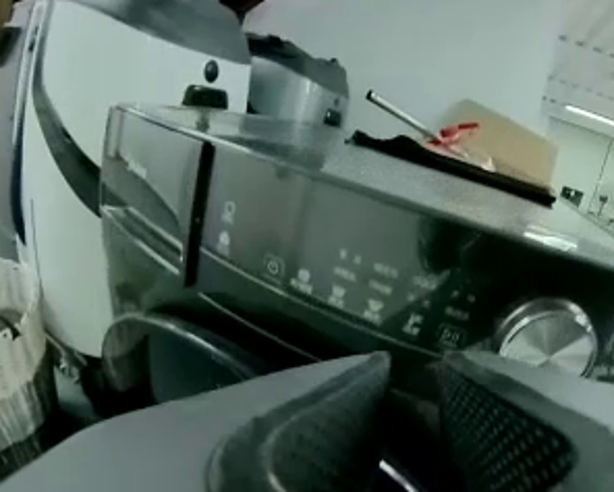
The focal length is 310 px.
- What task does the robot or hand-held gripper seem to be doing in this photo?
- It seems to be operating or reaching toward a washing machine.
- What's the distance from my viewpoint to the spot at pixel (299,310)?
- approximately 243 mm
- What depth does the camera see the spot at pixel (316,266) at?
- approximately 226 mm
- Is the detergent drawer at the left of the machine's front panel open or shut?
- Shut
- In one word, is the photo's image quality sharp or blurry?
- Blurry
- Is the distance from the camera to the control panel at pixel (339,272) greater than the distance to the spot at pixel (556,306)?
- yes
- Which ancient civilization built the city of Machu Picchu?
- The Inca civilization built Machu Picchu.
